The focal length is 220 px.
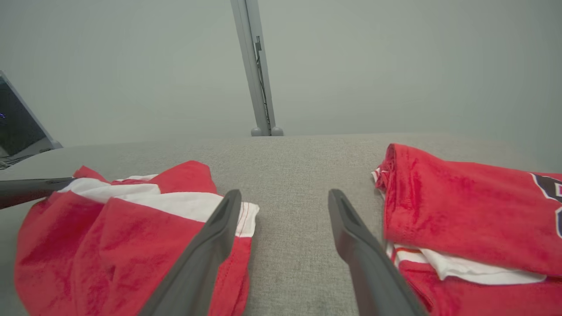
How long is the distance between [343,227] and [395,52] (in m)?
0.639

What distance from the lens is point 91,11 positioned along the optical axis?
0.609m

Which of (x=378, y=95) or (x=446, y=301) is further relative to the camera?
(x=378, y=95)

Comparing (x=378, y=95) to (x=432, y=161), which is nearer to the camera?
(x=432, y=161)

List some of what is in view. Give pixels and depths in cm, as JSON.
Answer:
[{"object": "garment", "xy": [114, 237], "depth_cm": 16.1}]

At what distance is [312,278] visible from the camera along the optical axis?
0.559 ft

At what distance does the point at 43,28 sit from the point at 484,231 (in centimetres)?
117.5

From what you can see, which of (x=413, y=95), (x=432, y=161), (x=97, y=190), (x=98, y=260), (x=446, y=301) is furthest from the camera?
(x=413, y=95)

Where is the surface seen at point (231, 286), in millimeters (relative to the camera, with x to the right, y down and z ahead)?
(-33, 78, 149)

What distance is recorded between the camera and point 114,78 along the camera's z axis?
0.731m

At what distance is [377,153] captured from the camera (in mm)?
316

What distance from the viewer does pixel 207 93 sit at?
2.340ft

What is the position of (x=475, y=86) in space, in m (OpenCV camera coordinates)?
(0.532, -0.237, 0.558)

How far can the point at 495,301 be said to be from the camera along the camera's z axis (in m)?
0.135

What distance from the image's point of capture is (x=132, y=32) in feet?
2.070

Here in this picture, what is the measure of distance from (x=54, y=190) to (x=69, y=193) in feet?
0.213

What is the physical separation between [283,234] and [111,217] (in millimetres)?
144

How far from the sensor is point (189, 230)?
0.563 ft
